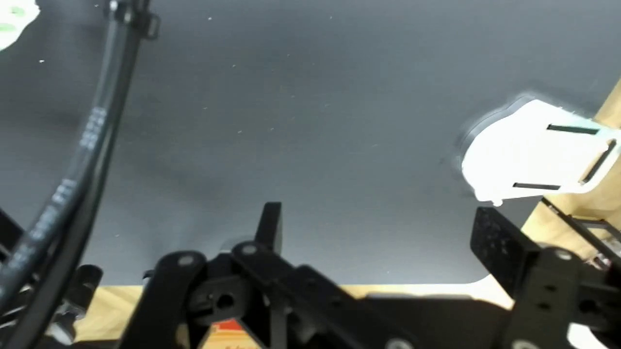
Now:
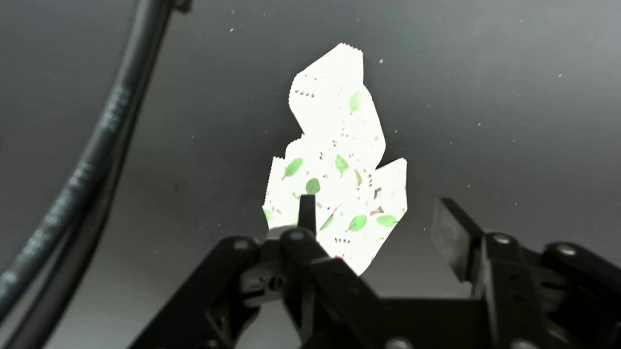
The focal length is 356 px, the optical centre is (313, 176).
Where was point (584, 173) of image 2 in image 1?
[365, 80]
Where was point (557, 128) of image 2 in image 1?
[341, 51]
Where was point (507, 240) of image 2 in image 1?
on the gripper
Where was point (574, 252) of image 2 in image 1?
on the gripper
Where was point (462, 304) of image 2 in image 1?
on the gripper
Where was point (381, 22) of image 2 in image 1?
out of view
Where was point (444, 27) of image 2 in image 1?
out of view
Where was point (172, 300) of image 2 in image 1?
on the gripper
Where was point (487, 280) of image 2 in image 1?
on the gripper
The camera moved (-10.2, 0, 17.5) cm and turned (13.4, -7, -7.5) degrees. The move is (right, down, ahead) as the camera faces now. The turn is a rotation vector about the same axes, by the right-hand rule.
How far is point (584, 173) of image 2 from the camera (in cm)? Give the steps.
Same point in image 1: (365, 80)
Lens distortion: small
Without the rotation = (365, 80) rotated by (-13.4, 7, 7.5) degrees = (415, 174)
Disparity in x = 415 - 584 = -169 px
Pixels from centre = 415 - 313 = 102 px
Depth = (focal length * move right - pixels from centre * move ahead) / disparity = (356 * (-10.2) - 102 * 17.5) / (-169) = (-3631.2 - 1785) / (-169) = -5416.2 / (-169) = 32.0 cm
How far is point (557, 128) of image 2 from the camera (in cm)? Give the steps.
Same point in image 1: (341, 51)
Lens distortion: small
Without the rotation = (341, 51) rotated by (-13.4, 7, 7.5) degrees = (393, 145)
Disparity in x = 393 - 557 = -164 px
Pixels from centre = 393 - 313 = 80 px
Depth = (focal length * move right - pixels from centre * move ahead) / disparity = (356 * (-10.2) - 80 * 17.5) / (-164) = (-3631.2 - 1400) / (-164) = -5031.2 / (-164) = 30.7 cm
